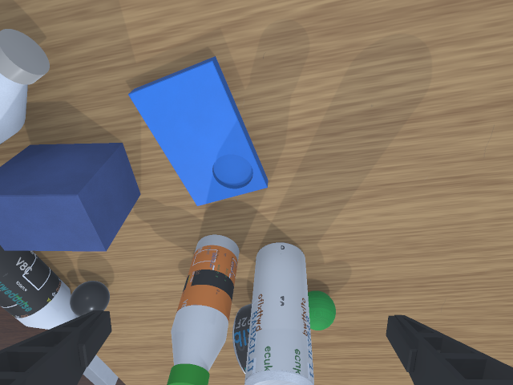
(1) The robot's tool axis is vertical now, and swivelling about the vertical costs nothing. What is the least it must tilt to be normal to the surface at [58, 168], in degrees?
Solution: 90
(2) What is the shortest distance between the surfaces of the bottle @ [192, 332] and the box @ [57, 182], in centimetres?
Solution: 8
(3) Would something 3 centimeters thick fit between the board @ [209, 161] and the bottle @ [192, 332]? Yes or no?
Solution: Yes.
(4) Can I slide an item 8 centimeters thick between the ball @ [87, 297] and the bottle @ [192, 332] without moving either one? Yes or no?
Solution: Yes.
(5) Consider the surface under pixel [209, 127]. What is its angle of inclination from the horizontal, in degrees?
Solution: 0
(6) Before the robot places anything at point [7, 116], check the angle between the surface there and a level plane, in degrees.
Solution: 70
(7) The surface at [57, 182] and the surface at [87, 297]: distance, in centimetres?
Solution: 19
